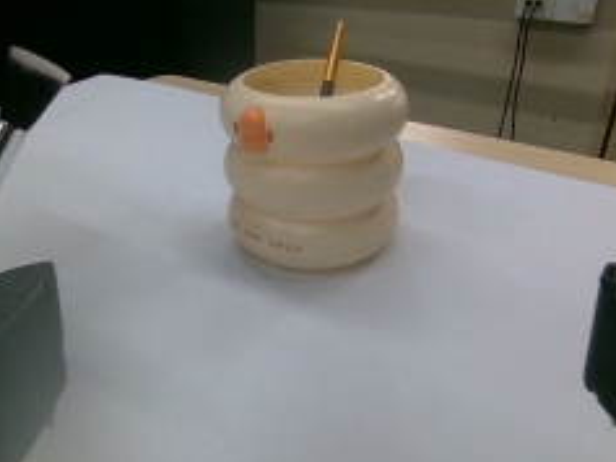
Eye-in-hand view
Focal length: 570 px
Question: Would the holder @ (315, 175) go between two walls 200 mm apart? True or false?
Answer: true

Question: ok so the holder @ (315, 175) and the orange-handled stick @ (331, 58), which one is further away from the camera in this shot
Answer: orange-handled stick

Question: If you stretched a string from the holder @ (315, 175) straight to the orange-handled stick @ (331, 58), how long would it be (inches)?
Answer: 3.5

